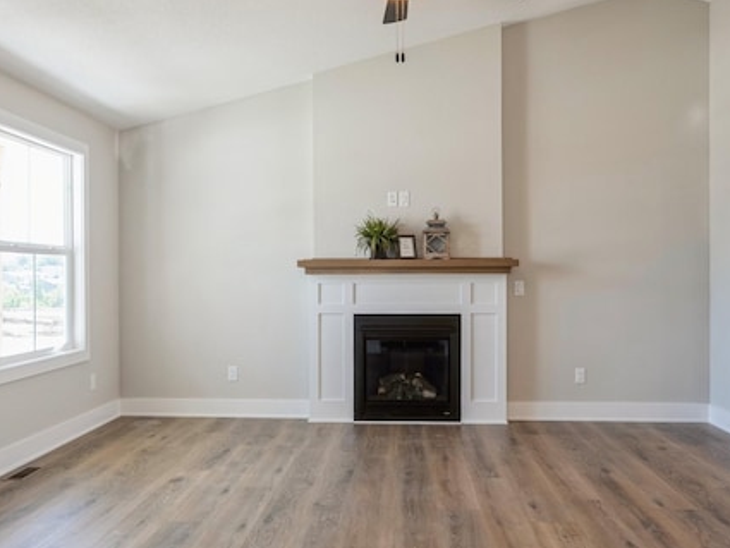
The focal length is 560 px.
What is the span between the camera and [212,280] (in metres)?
5.00

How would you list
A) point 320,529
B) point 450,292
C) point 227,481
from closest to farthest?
point 320,529, point 227,481, point 450,292

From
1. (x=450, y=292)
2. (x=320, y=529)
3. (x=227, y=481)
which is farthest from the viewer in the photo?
(x=450, y=292)

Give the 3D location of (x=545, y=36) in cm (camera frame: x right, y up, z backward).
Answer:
(156, 204, -480)

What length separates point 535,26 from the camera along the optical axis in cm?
481

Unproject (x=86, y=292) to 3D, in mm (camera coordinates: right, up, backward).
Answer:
(-2240, -150, -4533)

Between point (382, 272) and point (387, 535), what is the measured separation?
92.6 inches

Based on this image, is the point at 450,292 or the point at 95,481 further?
the point at 450,292

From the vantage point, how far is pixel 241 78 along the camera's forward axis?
4513 millimetres

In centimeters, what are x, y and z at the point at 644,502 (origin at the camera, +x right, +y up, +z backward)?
(151, -123, -303)

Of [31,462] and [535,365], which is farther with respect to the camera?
[535,365]

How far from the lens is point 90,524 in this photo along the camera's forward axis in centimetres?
280

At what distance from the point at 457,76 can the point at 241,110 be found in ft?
6.28

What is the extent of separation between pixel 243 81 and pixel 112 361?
8.73 feet

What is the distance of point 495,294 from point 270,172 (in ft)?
7.29

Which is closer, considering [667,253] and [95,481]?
[95,481]

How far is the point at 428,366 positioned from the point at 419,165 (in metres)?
1.71

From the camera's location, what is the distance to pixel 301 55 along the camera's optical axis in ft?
14.3

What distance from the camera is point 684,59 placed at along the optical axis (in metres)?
4.71

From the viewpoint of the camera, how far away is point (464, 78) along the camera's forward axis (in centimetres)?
472

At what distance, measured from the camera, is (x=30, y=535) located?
8.84 feet

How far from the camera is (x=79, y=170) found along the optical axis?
14.7 ft

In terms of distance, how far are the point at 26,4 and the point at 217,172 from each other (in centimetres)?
222
